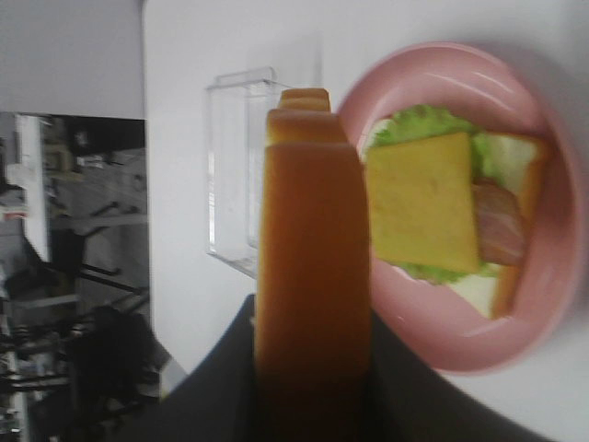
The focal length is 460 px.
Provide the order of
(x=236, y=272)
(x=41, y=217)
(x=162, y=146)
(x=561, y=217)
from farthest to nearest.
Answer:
1. (x=41, y=217)
2. (x=162, y=146)
3. (x=236, y=272)
4. (x=561, y=217)

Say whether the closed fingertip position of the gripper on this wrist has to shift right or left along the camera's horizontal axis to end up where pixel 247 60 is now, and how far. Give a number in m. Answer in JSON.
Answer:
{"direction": "left", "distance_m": 0.055}

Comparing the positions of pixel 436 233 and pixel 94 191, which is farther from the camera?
pixel 94 191

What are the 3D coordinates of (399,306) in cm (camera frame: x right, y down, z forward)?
(7.7, 7.5, 34.1)

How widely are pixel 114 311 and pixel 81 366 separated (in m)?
0.31

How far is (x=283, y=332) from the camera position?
0.262 feet

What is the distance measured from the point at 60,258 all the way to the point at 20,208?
73.2 centimetres

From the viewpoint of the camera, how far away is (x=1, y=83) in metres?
0.71

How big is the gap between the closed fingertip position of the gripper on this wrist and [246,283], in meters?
0.45

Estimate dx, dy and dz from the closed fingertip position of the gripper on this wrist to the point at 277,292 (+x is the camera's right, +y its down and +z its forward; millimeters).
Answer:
(-3, -16, -39)

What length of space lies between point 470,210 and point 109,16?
2.403 ft

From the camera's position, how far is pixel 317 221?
0.272 feet

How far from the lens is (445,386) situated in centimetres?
7.5

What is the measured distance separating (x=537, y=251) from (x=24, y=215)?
2.68m

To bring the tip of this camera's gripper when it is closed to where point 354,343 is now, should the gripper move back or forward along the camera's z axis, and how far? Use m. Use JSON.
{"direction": "back", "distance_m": 0.039}

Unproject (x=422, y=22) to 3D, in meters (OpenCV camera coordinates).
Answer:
(0.089, -0.127, 0.324)

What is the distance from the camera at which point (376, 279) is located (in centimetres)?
36.0

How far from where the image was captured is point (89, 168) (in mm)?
4348

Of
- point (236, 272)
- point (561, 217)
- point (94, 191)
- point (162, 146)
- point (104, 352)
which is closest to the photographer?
point (561, 217)

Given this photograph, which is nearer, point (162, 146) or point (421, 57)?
point (421, 57)

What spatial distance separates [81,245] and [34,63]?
106.79 inches

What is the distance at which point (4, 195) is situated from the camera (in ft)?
7.74

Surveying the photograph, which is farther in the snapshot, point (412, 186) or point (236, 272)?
point (236, 272)

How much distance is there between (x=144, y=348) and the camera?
2626 mm

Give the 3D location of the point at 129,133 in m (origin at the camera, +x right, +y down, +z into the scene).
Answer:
(-0.560, -0.241, 1.562)

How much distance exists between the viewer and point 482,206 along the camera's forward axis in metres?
0.26

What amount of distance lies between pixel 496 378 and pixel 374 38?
0.843 feet
